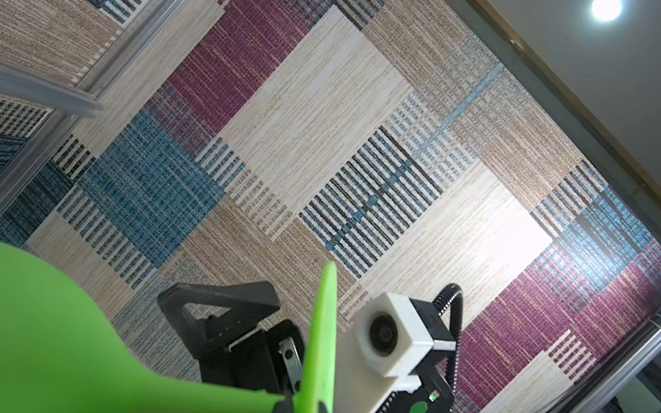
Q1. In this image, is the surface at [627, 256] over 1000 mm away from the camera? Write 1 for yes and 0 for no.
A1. 0

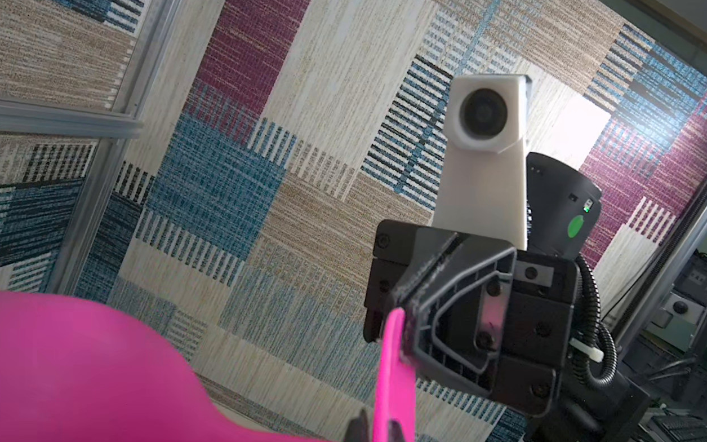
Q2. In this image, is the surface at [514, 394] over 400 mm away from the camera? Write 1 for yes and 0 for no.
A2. 0

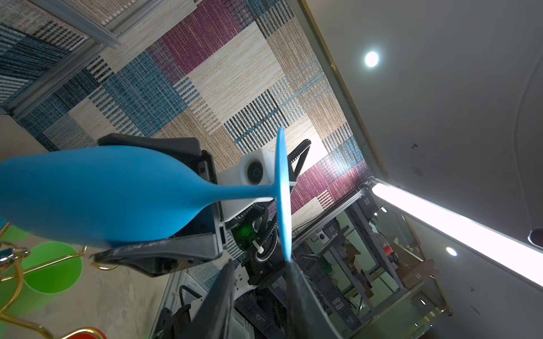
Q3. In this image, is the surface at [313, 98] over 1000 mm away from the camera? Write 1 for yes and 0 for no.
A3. 0

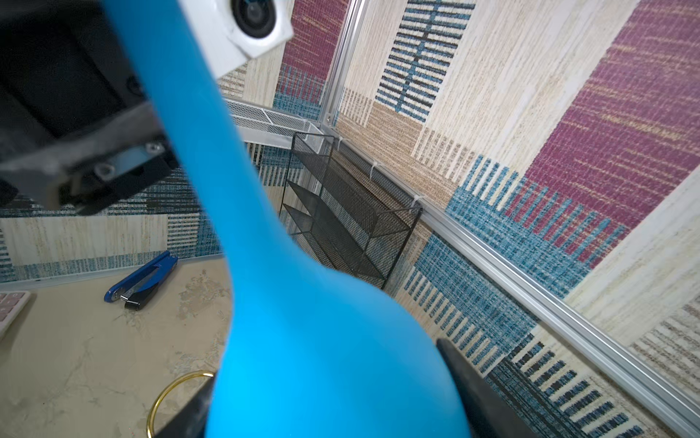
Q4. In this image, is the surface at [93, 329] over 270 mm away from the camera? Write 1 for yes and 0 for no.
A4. 1

